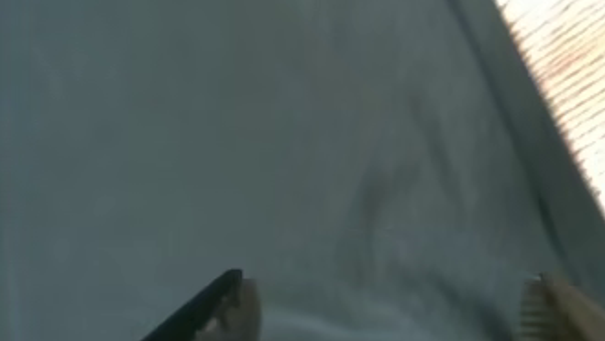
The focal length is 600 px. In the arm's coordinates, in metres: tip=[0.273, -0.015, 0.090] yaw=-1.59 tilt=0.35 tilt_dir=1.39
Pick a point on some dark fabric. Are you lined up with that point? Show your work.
Dark fabric: at (165, 76)
Going straight down, the gripper lands at: (497, 88)
Offset right in the picture: about -0.117 m
Offset up in the picture: about -0.008 m, ignoring height (the point only appears above the landing spot because of the viewpoint)
Picture right, in the arm's axes = (cos(yaw), sin(yaw)) = (cos(-1.59), sin(-1.59)) = (-0.019, -1.000)
Picture up, in the arm's axes = (-sin(yaw), cos(yaw)) = (1.000, -0.019)
Move = offset right * picture right + offset up * picture up = -0.117 * (-0.019, -1.000) + (-0.008) * (1.000, -0.019) = (-0.006, 0.117) m
Target = tip + move = (0.273, -0.015) + (-0.006, 0.117) = (0.267, 0.102) m
Distance to move = sqrt((-0.006)^2 + 0.117^2) = 0.117 m
Lined up (within 0.02 m)? 0.117 >= 0.02, so no
